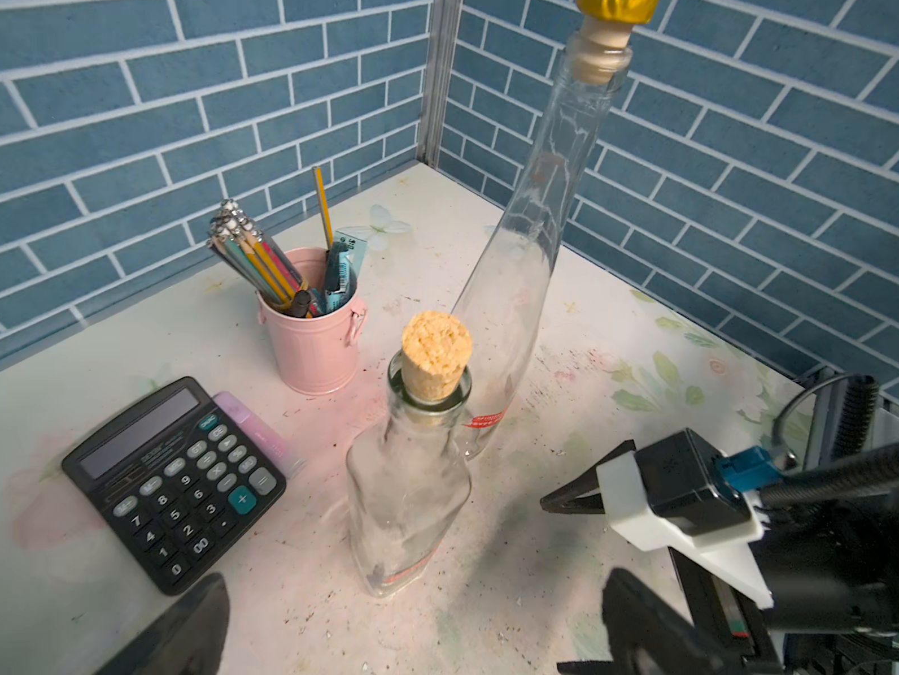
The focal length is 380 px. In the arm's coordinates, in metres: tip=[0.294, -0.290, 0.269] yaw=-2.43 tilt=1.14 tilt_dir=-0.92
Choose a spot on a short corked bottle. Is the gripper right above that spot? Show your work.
Short corked bottle: at (410, 485)
Where the gripper would land: (374, 649)
Error right in the picture ≈ 0.006 m
Error up in the picture ≈ 0.047 m
Picture right, in the arm's axes = (cos(yaw), sin(yaw)) = (cos(-2.43), sin(-2.43)) = (-0.757, -0.653)
Picture up, in the arm's axes = (-sin(yaw), cos(yaw)) = (0.653, -0.757)
Move = error right * picture right + error up * picture up = 0.006 * (-0.757, -0.653) + 0.047 * (0.653, -0.757) = (0.026, -0.039) m
Goal = tip + move = (0.294, -0.290) + (0.026, -0.039) = (0.320, -0.329) m
Length of the move = sqrt(0.026^2 + (-0.039)^2) = 0.047 m
Lined up (within 0.02 m)? 0.047 >= 0.02, so no
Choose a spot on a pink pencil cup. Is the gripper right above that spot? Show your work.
Pink pencil cup: at (316, 346)
Where the gripper would land: (374, 649)
Error right in the picture ≈ -0.072 m
Error up in the picture ≈ 0.215 m
Picture right, in the arm's axes = (cos(yaw), sin(yaw)) = (cos(-2.43), sin(-2.43)) = (-0.757, -0.653)
Picture up, in the arm's axes = (-sin(yaw), cos(yaw)) = (0.653, -0.757)
Move = error right * picture right + error up * picture up = -0.072 * (-0.757, -0.653) + 0.215 * (0.653, -0.757) = (0.195, -0.116) m
Goal = tip + move = (0.294, -0.290) + (0.195, -0.116) = (0.489, -0.406) m
Length of the move = sqrt(0.195^2 + (-0.116)^2) = 0.227 m
Lined up (within 0.02 m)? 0.227 >= 0.02, so no
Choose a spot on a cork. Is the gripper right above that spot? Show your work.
Cork: at (436, 341)
Where the gripper would land: (374, 649)
Error right in the picture ≈ 0.004 m
Error up in the picture ≈ 0.057 m
Picture right, in the arm's axes = (cos(yaw), sin(yaw)) = (cos(-2.43), sin(-2.43)) = (-0.757, -0.653)
Picture up, in the arm's axes = (-sin(yaw), cos(yaw)) = (0.653, -0.757)
Move = error right * picture right + error up * picture up = 0.004 * (-0.757, -0.653) + 0.057 * (0.653, -0.757) = (0.034, -0.046) m
Goal = tip + move = (0.294, -0.290) + (0.034, -0.046) = (0.328, -0.336) m
Length of the move = sqrt(0.034^2 + (-0.046)^2) = 0.057 m
Lined up (within 0.02 m)? 0.057 >= 0.02, so no
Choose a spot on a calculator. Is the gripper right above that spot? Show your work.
Calculator: at (173, 473)
Where the gripper would land: (374, 649)
Error right in the picture ≈ -0.184 m
Error up in the picture ≈ 0.116 m
Picture right, in the arm's axes = (cos(yaw), sin(yaw)) = (cos(-2.43), sin(-2.43)) = (-0.757, -0.653)
Picture up, in the arm's axes = (-sin(yaw), cos(yaw)) = (0.653, -0.757)
Move = error right * picture right + error up * picture up = -0.184 * (-0.757, -0.653) + 0.116 * (0.653, -0.757) = (0.215, 0.032) m
Goal = tip + move = (0.294, -0.290) + (0.215, 0.032) = (0.509, -0.258) m
Length of the move = sqrt(0.215^2 + 0.032^2) = 0.217 m
Lined up (within 0.02 m)? 0.217 >= 0.02, so no
